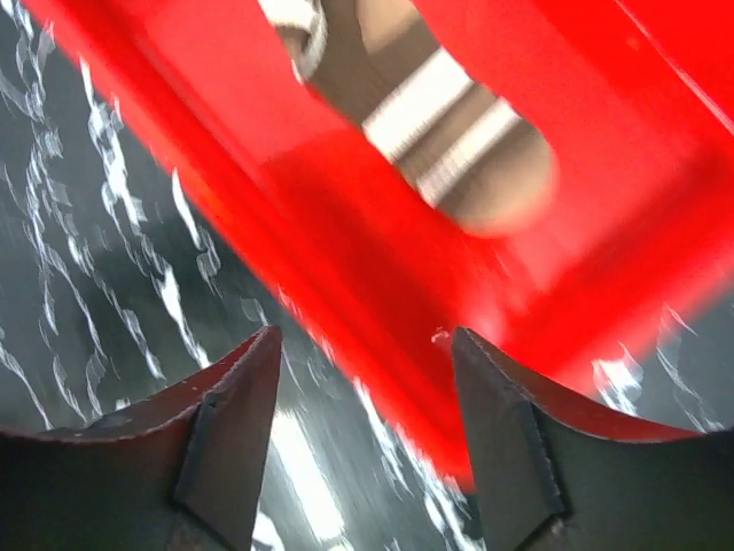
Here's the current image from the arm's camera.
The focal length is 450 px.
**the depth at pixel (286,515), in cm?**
32.8 cm

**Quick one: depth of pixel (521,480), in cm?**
8.3 cm

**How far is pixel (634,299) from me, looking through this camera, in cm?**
24.6 cm

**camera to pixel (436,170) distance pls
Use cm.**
29.0 cm

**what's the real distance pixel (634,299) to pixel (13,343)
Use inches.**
17.1 in

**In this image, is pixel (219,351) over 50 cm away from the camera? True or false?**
false

